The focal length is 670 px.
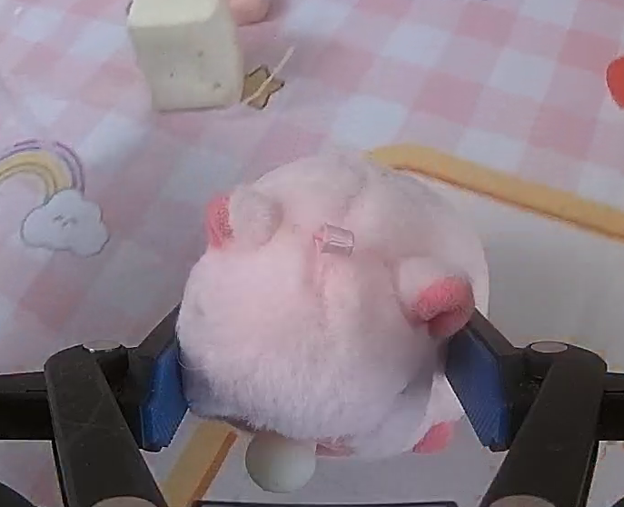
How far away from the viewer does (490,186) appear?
0.26 metres

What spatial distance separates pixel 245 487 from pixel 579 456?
0.554ft

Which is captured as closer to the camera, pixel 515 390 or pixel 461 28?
pixel 515 390

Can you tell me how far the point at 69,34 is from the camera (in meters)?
0.35

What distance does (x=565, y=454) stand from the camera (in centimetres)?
6.8

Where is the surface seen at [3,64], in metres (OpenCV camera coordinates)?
(-0.174, -0.101, 0.343)

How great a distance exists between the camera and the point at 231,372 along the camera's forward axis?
10.9cm

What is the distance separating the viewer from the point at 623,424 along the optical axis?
0.09m

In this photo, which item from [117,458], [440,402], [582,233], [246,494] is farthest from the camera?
[582,233]

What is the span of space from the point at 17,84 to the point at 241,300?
11.11 inches

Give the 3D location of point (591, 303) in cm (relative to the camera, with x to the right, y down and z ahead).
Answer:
(10.1, 2.1, 23.4)

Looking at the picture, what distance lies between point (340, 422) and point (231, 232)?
36mm

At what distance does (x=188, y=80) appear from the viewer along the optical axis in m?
0.29

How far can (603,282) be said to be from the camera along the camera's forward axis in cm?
23.7

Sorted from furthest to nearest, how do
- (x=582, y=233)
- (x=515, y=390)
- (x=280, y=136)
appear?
(x=280, y=136)
(x=582, y=233)
(x=515, y=390)

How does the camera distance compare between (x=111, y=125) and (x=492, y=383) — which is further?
(x=111, y=125)

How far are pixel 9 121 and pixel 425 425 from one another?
281 mm

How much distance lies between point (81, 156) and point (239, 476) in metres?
0.16

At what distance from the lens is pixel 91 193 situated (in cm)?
28.8

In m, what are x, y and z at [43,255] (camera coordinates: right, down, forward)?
(-0.114, 0.003, 0.275)

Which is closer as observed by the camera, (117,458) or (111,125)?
(117,458)

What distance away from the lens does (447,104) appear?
0.29 metres

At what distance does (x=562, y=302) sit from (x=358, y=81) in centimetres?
13.6
